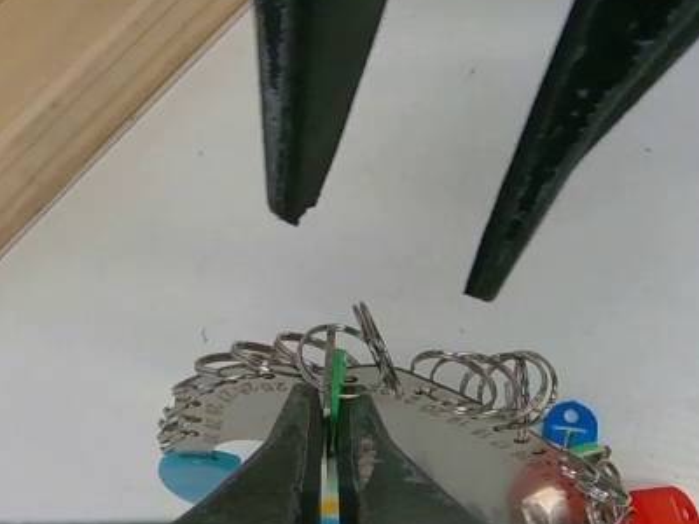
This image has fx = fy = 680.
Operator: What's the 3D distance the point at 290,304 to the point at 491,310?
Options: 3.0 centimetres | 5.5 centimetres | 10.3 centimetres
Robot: 10.3 centimetres
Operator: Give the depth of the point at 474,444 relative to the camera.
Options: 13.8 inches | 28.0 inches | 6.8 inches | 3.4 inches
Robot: 6.8 inches
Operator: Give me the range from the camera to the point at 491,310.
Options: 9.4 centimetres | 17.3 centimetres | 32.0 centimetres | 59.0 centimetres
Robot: 32.0 centimetres
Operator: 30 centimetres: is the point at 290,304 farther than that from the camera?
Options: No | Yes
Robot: Yes
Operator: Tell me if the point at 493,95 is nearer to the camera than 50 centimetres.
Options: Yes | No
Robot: Yes
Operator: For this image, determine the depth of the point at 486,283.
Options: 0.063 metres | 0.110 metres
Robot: 0.110 metres
